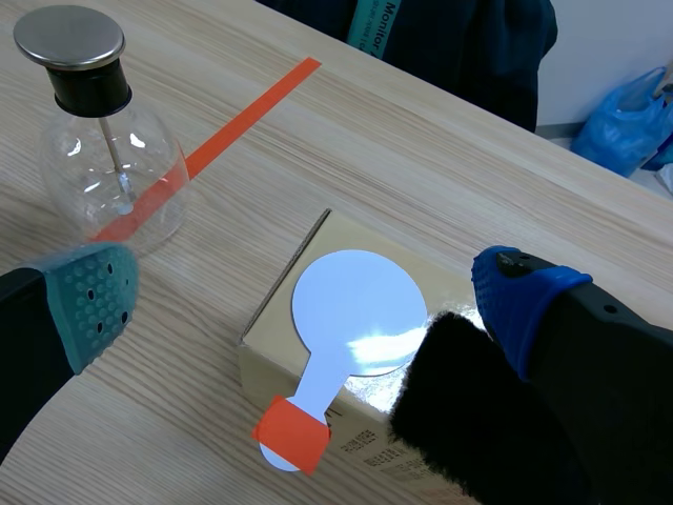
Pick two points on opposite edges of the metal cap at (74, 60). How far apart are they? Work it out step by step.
Real size ≈ 4.5 cm
Edges: (49, 78), (120, 28)
Size in pixels = √((120 − 49)² + (78 − 28)²) = 87 px
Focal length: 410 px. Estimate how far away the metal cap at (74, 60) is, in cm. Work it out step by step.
Distance from the camera = focal length × real size / size in pixels = 410 × 4.5 / 87 = 21.2 cm
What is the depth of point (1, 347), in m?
0.074
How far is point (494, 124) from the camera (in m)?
0.494
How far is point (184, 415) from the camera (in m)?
0.263
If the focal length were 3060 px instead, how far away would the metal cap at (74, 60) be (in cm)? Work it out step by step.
Distance from the camera = focal length × real size / size in pixels = 3060 × 4.5 / 87 = 158.3 cm
